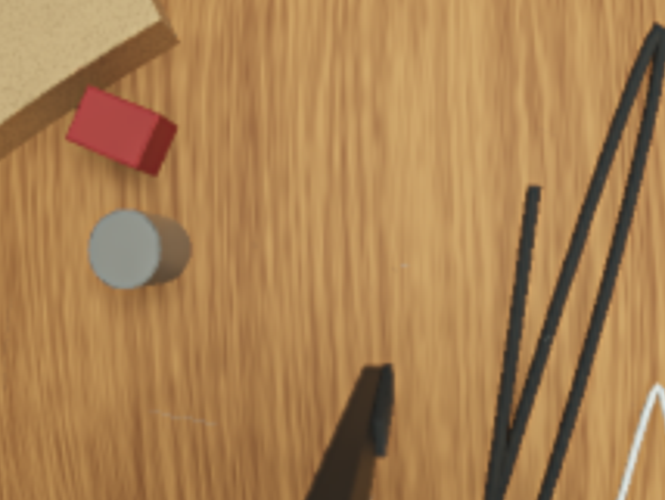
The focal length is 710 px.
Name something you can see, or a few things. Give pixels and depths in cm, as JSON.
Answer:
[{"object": "block", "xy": [122, 131], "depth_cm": 26.5}, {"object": "cylinder", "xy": [138, 250], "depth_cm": 24.7}]

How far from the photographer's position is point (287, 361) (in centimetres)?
29.3

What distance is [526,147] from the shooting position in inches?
11.40

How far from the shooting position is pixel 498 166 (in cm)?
29.0

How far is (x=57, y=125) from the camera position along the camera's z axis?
29.8 cm

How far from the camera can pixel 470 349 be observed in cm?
29.0

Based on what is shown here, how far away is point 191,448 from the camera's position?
294 mm
